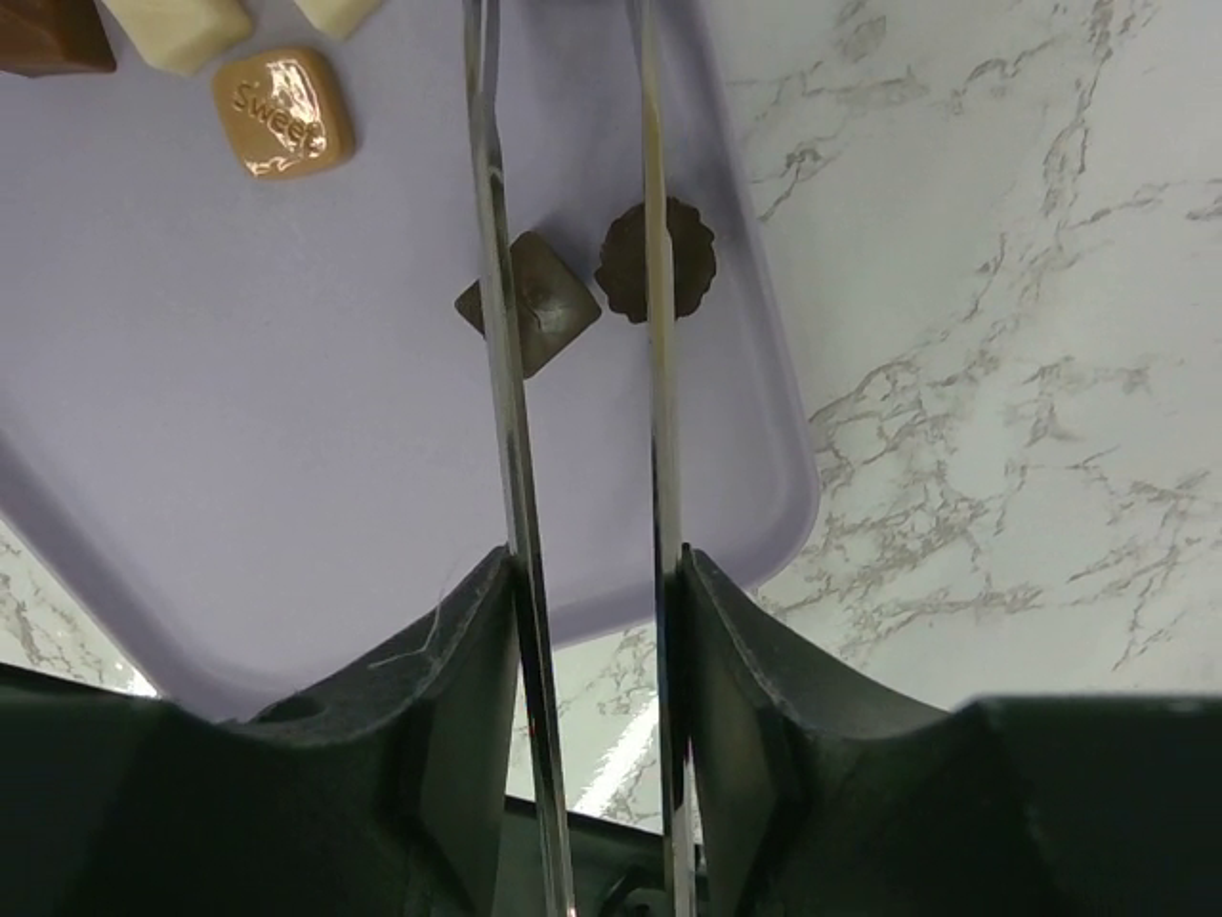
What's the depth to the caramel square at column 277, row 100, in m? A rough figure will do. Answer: Looks like 0.16 m.
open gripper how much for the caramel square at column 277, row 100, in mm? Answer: 27 mm
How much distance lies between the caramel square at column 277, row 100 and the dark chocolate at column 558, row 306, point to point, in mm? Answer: Somewhere around 77 mm.
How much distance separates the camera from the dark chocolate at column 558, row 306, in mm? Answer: Somewhere near 177 mm.
